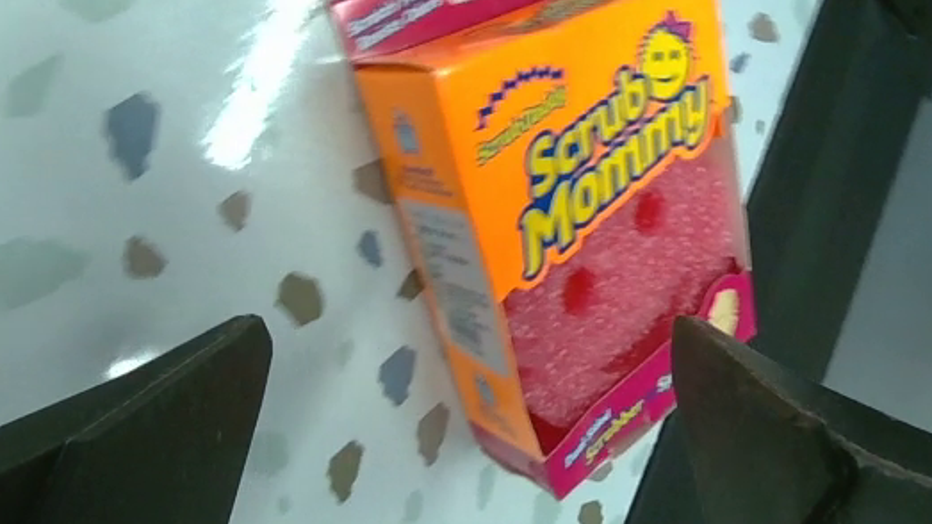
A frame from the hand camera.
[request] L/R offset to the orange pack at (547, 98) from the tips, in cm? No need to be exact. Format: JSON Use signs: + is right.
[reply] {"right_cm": 2}
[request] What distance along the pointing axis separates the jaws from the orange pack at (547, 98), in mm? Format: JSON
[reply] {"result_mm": 59}
